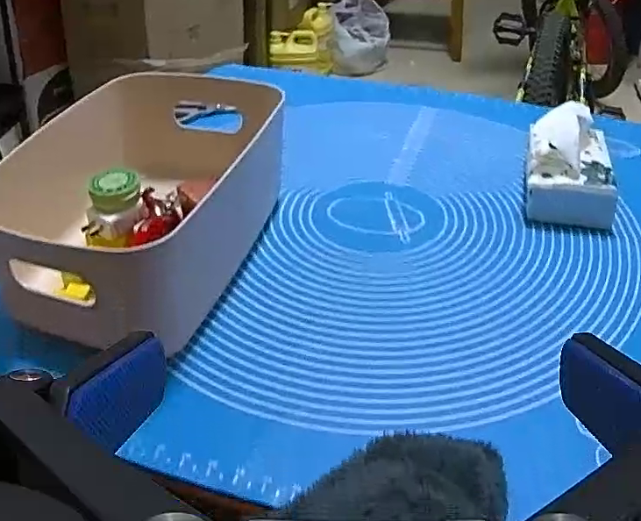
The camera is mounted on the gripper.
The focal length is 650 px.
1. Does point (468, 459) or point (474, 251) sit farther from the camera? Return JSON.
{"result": "point (474, 251)"}
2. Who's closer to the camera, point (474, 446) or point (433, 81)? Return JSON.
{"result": "point (474, 446)"}
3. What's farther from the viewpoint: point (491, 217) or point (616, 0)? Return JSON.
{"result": "point (616, 0)"}
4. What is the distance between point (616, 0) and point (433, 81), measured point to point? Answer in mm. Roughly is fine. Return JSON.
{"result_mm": 752}
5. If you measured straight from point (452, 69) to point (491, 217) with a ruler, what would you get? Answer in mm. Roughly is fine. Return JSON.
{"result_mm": 1651}
